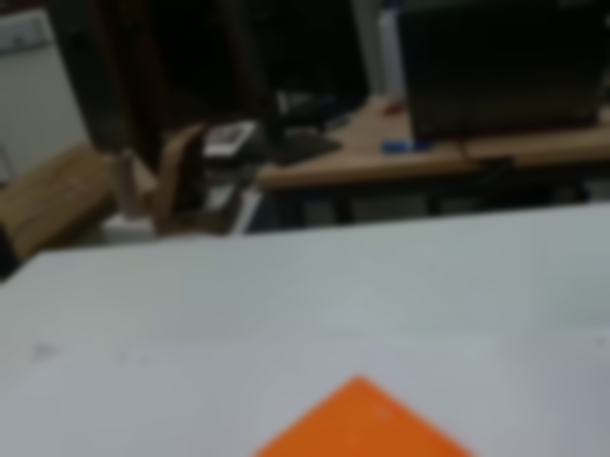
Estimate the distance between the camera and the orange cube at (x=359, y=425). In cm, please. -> The depth of the orange cube at (x=359, y=425) is 39.5 cm.
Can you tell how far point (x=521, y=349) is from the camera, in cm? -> As far as I can tell, point (x=521, y=349) is 45.4 cm from the camera.
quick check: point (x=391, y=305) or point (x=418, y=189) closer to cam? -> From the camera's viewpoint, the closer of point (x=391, y=305) and point (x=418, y=189) is point (x=391, y=305).
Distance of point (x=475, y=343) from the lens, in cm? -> From the lens, point (x=475, y=343) is about 46.9 cm away.
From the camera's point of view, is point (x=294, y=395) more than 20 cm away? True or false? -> true
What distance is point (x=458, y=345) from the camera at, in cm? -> The image puts point (x=458, y=345) at a depth of 47.1 cm.
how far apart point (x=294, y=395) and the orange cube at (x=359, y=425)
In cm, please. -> Measured point to point, point (x=294, y=395) and the orange cube at (x=359, y=425) are 7.3 cm apart.
